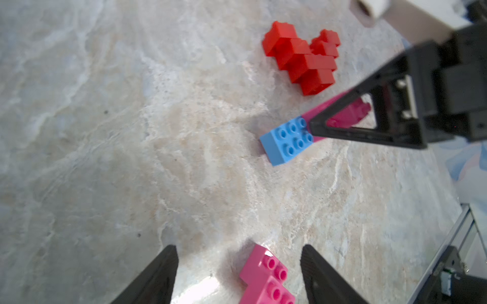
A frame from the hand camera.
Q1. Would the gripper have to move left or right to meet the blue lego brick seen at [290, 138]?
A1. right

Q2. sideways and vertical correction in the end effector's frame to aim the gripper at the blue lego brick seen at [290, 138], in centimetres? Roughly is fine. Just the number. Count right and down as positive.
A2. 5, -3

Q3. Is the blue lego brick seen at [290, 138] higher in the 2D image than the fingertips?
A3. yes

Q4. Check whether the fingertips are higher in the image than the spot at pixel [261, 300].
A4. yes

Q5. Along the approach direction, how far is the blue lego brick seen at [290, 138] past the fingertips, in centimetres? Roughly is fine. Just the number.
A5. 9

